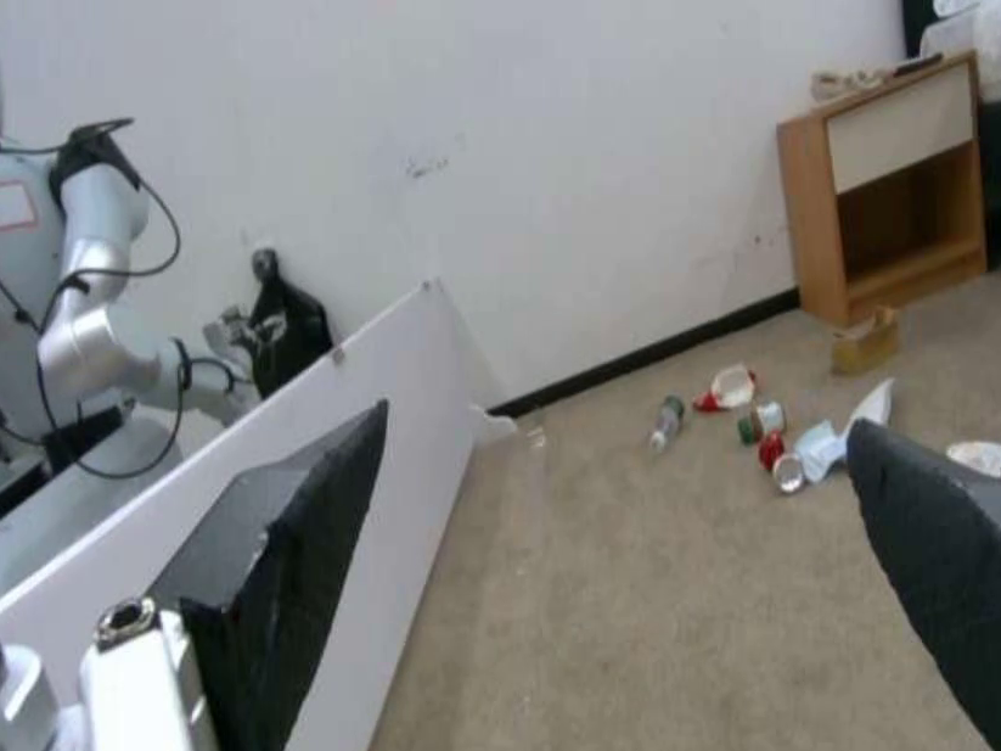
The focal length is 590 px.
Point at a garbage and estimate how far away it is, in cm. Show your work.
Location: (731, 391)
Edges: (694, 400), (755, 380)
Span in pixels = sqrt((755 - 694)^2 + (400 - 380)^2) = 64 px
Real span ≈ 15.4 cm
Depth = focal length * real span / span in pixels = 590 * 15.4 / 64 = 142.0 cm
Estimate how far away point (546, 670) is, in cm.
91.7
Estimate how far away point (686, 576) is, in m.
0.983
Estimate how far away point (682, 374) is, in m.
1.772
